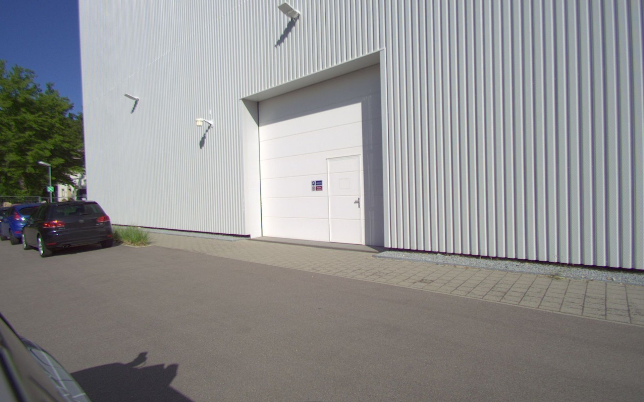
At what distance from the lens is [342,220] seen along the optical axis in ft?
29.2

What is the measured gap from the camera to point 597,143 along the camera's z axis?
5015mm

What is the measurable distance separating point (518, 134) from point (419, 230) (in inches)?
96.4

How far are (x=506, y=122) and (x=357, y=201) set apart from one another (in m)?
3.81

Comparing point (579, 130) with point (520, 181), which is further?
point (520, 181)

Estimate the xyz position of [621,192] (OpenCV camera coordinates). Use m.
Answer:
(4.40, -0.11, 4.83)

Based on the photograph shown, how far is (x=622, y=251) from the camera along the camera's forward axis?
482 centimetres

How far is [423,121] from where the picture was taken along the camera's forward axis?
22.2ft

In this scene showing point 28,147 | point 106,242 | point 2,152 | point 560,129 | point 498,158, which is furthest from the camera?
point 28,147

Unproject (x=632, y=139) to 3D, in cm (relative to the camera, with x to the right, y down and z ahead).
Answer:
(445, -83, 472)

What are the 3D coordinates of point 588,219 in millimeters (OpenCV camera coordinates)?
(4142, 286, 5108)

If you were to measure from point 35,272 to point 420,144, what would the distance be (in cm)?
863

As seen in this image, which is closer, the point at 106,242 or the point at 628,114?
the point at 628,114

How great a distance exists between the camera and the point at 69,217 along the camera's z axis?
9194mm

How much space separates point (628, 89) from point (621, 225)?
1.89 metres

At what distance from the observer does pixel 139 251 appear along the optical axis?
933 cm

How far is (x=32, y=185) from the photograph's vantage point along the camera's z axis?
1331 inches

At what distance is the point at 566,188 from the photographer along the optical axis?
17.1 ft

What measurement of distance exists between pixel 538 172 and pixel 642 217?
55.1 inches

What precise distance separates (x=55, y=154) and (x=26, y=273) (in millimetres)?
32774

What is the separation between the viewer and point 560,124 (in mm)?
5291

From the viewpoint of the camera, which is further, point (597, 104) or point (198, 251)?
point (198, 251)

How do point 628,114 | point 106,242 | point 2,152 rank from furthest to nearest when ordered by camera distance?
point 2,152 > point 106,242 > point 628,114
